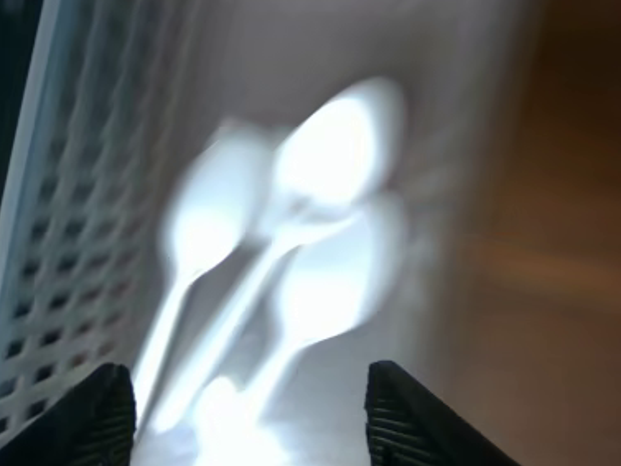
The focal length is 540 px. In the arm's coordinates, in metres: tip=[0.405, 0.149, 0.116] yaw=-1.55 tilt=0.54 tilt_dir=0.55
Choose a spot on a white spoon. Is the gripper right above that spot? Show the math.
White spoon: pixel (341, 270)
Spot straight below the gripper: (327, 312)
Offset right in the picture: about 0.005 m
Offset up in the picture: about 0.016 m
Picture right, in the arm's axes = (cos(yaw), sin(yaw)) = (cos(-1.55), sin(-1.55)) = (0.021, -1.000)
Picture up, in the arm's axes = (-sin(yaw), cos(yaw)) = (1.000, 0.021)
Move = offset right * picture right + offset up * picture up = 0.005 * (0.021, -1.000) + 0.016 * (1.000, 0.021) = (0.016, -0.005) m
New position = tip + move = (0.405, 0.149) + (0.016, -0.005) = (0.421, 0.144) m
Length of the move = sqrt(0.016^2 + (-0.005)^2) = 0.017 m
Lined up (within 0.02 m)? 0.017 < 0.02, so yes
